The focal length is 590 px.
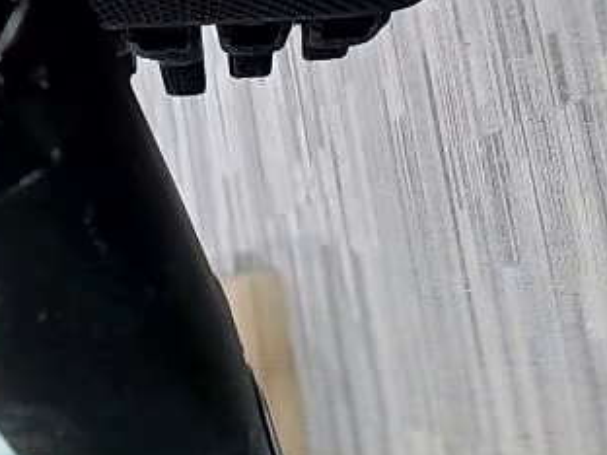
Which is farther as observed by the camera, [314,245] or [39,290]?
[314,245]

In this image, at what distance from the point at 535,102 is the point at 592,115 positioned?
0.071 metres

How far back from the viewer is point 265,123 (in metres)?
1.318

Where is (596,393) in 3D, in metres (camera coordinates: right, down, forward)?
(0.332, 0.194, 0.766)

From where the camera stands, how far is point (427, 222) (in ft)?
3.122

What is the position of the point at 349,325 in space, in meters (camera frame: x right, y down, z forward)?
(0.081, 0.185, 1.153)

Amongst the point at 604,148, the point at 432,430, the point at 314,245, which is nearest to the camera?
the point at 604,148

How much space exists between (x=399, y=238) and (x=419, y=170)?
0.119 meters

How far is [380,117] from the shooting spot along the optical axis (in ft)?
3.307

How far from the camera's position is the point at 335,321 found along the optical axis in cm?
118.8

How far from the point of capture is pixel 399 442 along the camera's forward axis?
1.069 metres

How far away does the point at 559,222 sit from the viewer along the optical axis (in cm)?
77.6

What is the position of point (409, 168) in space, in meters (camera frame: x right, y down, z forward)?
(0.159, -0.094, 0.968)

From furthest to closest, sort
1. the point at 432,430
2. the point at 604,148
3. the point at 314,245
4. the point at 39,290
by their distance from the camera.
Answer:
the point at 314,245
the point at 432,430
the point at 604,148
the point at 39,290

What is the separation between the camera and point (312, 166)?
1186mm

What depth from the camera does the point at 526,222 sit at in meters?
0.814

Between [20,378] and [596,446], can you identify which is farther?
[596,446]

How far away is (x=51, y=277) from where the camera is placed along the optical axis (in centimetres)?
5.8

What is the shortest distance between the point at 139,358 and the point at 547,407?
33.48 inches

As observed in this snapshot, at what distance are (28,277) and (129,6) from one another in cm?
4.0

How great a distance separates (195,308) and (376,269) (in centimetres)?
100.7

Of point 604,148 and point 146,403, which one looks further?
point 604,148
